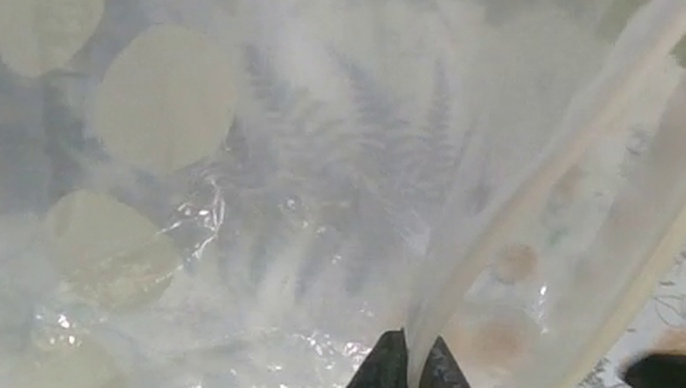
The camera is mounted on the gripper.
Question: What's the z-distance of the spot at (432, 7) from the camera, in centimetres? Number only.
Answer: 28.7

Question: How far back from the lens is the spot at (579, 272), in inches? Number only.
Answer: 13.1

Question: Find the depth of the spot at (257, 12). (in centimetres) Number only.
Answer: 27.2

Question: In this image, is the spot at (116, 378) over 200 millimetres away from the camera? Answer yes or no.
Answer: Yes.

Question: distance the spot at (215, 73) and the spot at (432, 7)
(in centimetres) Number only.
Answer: 8.5

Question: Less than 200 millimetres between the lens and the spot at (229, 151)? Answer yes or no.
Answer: No.

